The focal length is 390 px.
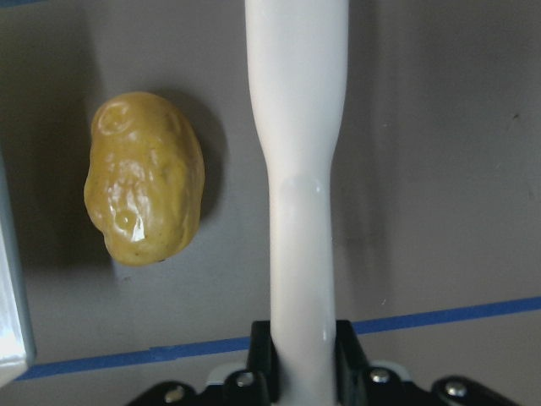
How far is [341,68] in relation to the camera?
14.0 cm

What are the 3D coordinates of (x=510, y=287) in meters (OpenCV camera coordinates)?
(0.163, 0.056, 0.266)

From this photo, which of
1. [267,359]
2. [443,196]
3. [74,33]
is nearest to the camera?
[267,359]

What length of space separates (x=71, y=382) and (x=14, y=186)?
0.140m

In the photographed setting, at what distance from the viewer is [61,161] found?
9.47 inches

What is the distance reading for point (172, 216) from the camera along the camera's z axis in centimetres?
19.8

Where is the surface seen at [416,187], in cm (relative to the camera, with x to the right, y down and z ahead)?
(9.2, -1.1, 24.9)

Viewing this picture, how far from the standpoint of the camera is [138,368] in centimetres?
27.2

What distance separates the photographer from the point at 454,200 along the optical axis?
25.2 centimetres

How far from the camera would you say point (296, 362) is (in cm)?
13.1

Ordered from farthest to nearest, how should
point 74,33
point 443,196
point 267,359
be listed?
point 443,196 → point 74,33 → point 267,359

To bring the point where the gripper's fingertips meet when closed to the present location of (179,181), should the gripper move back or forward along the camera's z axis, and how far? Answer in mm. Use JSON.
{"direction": "forward", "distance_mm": 37}

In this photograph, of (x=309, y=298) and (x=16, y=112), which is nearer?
(x=309, y=298)

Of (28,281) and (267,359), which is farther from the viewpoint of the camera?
(28,281)

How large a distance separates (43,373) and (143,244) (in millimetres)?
153

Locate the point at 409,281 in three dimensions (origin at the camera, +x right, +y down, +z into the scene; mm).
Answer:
(92, 52, 263)

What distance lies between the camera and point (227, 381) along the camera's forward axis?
4.45 inches

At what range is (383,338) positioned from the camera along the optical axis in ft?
0.891

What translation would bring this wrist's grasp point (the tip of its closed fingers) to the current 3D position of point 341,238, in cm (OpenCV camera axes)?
(3.3, -3.6, 9.5)

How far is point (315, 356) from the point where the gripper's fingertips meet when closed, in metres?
0.030

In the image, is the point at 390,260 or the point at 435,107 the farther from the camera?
the point at 390,260

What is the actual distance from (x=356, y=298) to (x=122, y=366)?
168 mm

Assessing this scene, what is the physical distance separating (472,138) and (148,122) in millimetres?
192

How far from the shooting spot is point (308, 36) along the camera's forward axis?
13.4 cm

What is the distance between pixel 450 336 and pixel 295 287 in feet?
0.632

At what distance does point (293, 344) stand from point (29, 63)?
0.220m

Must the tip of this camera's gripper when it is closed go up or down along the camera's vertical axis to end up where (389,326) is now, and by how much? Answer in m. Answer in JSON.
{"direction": "down", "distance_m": 0.026}
